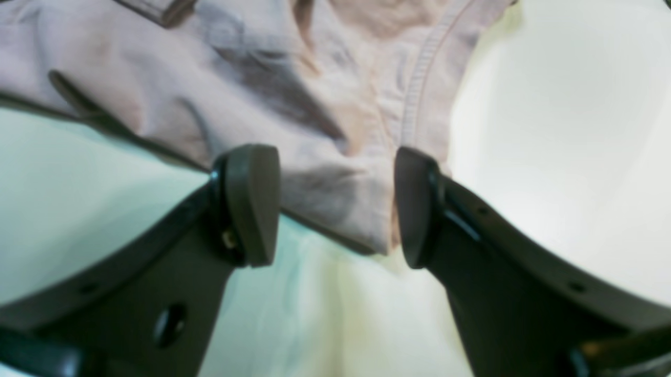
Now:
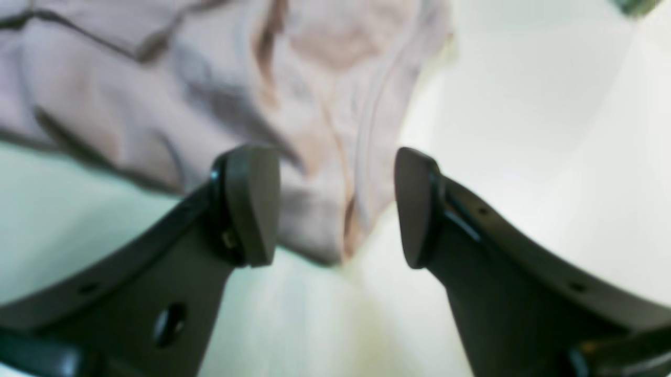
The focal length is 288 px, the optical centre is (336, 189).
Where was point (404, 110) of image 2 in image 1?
[457, 82]
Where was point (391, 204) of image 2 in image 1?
hidden
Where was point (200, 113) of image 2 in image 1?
[230, 81]
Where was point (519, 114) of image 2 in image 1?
[589, 89]
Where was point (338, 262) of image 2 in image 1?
[384, 248]
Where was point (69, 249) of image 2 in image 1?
[88, 229]
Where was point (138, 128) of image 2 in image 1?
[162, 96]
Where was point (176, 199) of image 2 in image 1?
[203, 177]
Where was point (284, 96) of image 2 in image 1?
[325, 63]
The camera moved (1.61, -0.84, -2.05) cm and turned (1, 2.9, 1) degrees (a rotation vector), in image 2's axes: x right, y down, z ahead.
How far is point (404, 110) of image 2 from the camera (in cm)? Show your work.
In image 1: (457, 82)
Lens distortion: small
Without the rotation = (457, 82) rotated by (-1, -2.9, -1) degrees = (438, 88)
Disparity in x = 438 − 404 = 34 px
Pixels from centre = 438 − 336 = 102 px
Depth = (focal length × move right − pixels from centre × move ahead) / disparity = (288 × 1.61 − 102 × (-2.05)) / 34 = (463.68 − (-209.1)) / 34 = 672.78 / 34 = 19.8 cm
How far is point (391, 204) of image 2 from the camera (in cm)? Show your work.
In image 1: hidden, so can't triangulate
Depth by eye ≈ 18.5 cm
